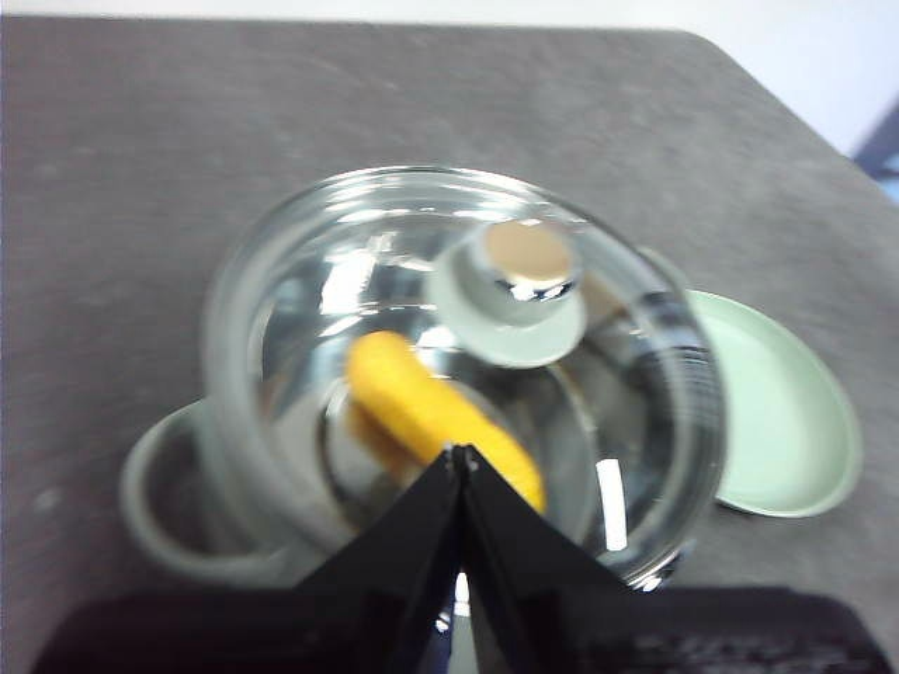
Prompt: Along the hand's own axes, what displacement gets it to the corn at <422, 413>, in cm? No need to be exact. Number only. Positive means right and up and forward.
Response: -2, -7, 16

